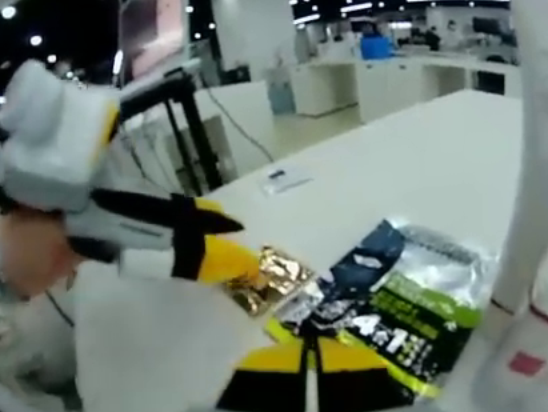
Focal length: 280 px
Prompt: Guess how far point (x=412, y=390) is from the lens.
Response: 0.114 m.

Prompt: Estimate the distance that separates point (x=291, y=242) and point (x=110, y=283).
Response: 0.210 m.

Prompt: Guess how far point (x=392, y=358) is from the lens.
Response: 0.135 m.

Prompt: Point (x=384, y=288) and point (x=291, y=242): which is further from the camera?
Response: Point (x=291, y=242).

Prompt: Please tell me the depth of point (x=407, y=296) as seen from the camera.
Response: 0.168 m.

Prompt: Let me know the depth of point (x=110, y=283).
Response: 0.268 m.

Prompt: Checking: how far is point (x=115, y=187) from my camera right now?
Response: 0.174 m.

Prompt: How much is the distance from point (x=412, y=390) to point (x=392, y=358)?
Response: 0.025 m.

